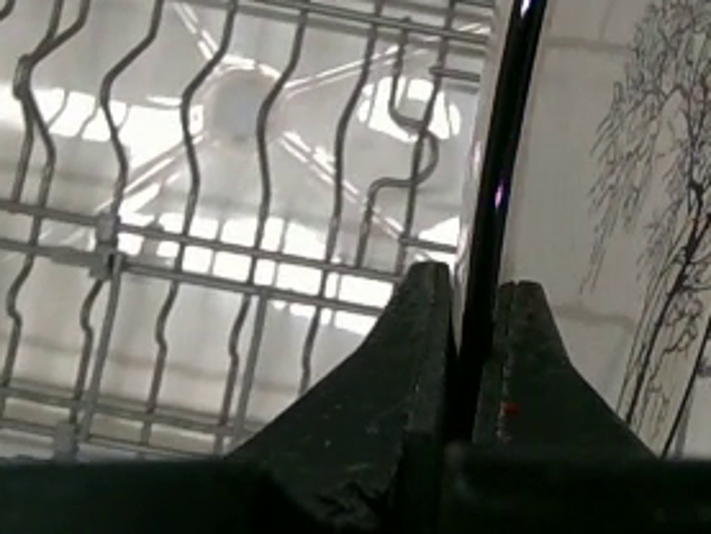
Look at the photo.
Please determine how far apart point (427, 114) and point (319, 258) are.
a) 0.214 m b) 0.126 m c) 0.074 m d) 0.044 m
c)
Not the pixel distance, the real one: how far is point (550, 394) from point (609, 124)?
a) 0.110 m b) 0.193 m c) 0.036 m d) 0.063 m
d)
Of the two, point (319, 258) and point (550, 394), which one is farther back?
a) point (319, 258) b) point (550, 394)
a)
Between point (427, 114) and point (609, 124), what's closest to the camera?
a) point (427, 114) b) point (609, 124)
b)
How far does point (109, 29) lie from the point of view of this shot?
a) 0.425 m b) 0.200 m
a)
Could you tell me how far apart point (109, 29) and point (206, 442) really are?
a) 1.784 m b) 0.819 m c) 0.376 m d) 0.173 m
d)
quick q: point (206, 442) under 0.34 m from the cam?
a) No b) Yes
a)
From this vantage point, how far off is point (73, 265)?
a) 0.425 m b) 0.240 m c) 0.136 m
a)
